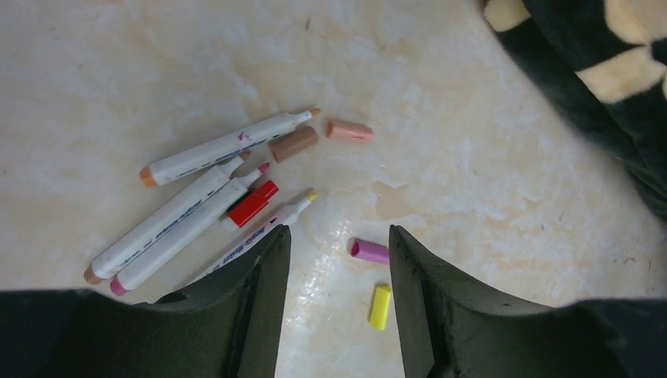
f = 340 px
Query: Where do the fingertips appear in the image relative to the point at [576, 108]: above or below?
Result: The fingertips appear below the point at [576, 108] in the image.
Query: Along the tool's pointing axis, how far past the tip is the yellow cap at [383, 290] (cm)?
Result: Roughly 2.4 centimeters ahead of the tips.
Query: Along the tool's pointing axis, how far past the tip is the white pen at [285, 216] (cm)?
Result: Roughly 4.5 centimeters ahead of the tips.
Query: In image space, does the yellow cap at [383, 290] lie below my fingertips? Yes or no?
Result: Yes.
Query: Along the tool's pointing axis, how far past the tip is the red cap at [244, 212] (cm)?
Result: Roughly 3.9 centimeters ahead of the tips.
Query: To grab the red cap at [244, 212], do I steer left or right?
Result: Should be left.
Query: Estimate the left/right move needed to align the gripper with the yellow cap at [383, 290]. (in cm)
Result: 3.3 centimeters to the right, approximately.
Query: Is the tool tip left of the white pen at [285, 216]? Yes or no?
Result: No.
